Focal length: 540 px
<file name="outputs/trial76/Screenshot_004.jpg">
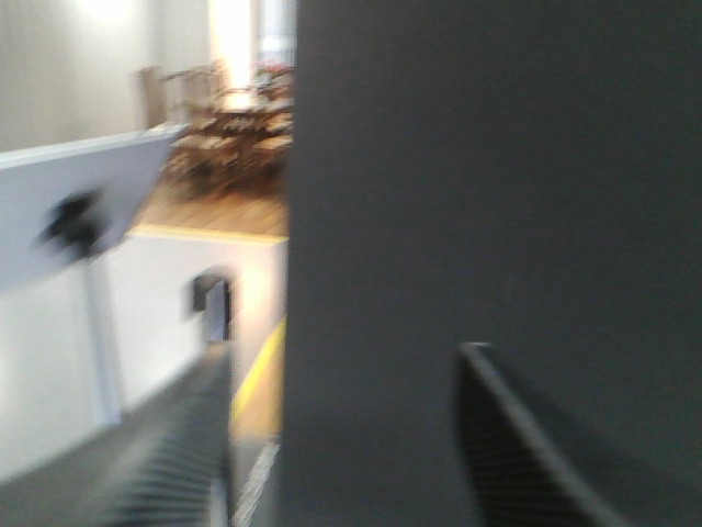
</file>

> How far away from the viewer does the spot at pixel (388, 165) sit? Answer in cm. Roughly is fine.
Relative to the camera, the spot at pixel (388, 165) sits at a depth of 40 cm.
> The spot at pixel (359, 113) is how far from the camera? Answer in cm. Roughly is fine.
The estimated depth of the spot at pixel (359, 113) from the camera is 39 cm.
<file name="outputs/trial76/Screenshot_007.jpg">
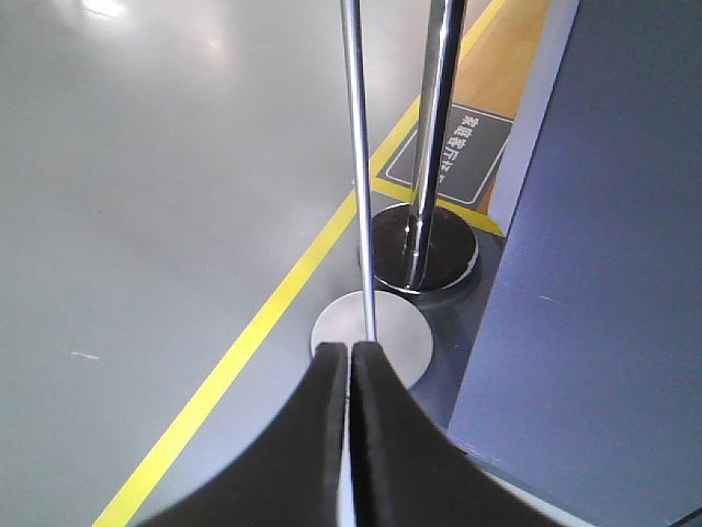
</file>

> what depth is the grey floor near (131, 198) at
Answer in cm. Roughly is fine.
The depth of the grey floor near (131, 198) is 154 cm.
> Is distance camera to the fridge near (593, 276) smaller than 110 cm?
Yep.
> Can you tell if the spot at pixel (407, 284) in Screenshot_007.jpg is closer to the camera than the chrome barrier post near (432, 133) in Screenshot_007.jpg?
Nope.
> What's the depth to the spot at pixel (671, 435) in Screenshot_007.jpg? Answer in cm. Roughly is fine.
Looking through the camera, the spot at pixel (671, 435) in Screenshot_007.jpg is about 65 cm away.
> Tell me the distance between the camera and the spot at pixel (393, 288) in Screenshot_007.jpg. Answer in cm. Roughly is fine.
Looking through the camera, the spot at pixel (393, 288) in Screenshot_007.jpg is about 131 cm away.
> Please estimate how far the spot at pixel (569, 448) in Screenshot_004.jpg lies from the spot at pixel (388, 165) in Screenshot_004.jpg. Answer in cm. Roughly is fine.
The distance separating the spot at pixel (569, 448) in Screenshot_004.jpg and the spot at pixel (388, 165) in Screenshot_004.jpg is roughly 33 cm.
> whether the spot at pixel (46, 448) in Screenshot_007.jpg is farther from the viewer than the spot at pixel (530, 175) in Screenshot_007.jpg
Yep.
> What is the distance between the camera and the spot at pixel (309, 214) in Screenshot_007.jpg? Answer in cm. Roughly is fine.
Looking through the camera, the spot at pixel (309, 214) in Screenshot_007.jpg is about 149 cm away.
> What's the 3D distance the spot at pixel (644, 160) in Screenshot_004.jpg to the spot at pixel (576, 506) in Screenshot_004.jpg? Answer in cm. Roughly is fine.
The distance from the spot at pixel (644, 160) in Screenshot_004.jpg to the spot at pixel (576, 506) in Screenshot_004.jpg is 33 cm.
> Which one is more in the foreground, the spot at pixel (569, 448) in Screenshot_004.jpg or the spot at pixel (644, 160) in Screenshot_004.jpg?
Comparing the spot at pixel (569, 448) in Screenshot_004.jpg and the spot at pixel (644, 160) in Screenshot_004.jpg, the smaller distance from the camera belongs to the spot at pixel (569, 448) in Screenshot_004.jpg.
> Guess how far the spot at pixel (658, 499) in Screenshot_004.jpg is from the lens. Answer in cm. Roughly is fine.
The spot at pixel (658, 499) in Screenshot_004.jpg lies at roughly 6 cm from the camera.
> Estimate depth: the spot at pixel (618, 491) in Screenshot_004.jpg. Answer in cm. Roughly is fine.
The spot at pixel (618, 491) in Screenshot_004.jpg appears at a camera distance of 7 cm.
